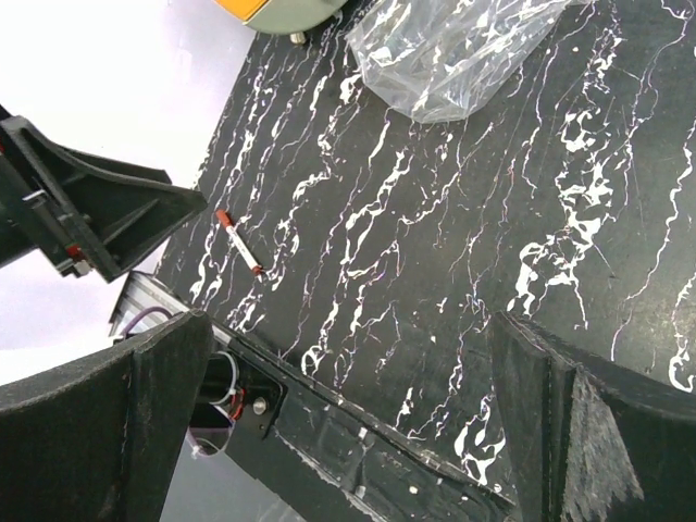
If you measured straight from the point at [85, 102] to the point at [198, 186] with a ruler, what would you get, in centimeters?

19.0

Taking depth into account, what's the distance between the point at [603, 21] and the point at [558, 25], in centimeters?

4.2

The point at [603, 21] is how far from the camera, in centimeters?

43.8

